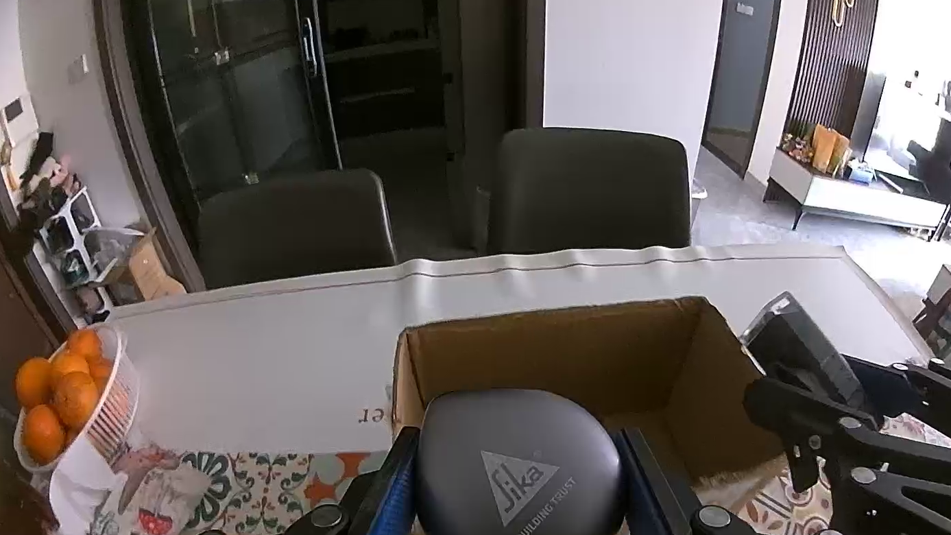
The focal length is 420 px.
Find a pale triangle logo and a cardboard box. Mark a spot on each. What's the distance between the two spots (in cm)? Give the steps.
Pale triangle logo: at (518, 481), depth ≈ 9.3 cm
Cardboard box: at (666, 370), depth ≈ 34.1 cm
Difference in the image plane ≈ 12.5 cm
Depth difference = 34.1 - 9.3 = 24.8 cm
Distance = √(difference in the image plane² + depth difference²) = √(12.5² + 24.8²) = 27.8 cm
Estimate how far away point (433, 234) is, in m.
1.936
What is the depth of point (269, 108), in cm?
114.4
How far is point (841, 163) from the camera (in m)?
1.862
